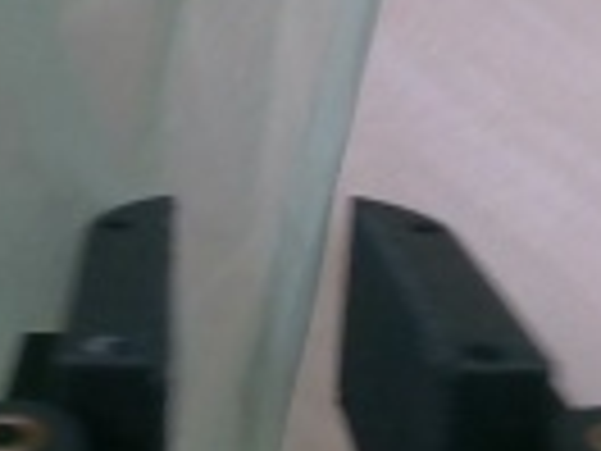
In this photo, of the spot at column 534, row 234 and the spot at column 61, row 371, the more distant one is the spot at column 534, row 234.
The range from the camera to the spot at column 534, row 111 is 178 mm.
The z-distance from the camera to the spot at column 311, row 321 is 156 mm.
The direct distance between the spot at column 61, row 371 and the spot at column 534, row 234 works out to 111 mm.
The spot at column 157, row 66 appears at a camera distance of 173 mm.
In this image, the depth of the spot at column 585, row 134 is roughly 176 mm.
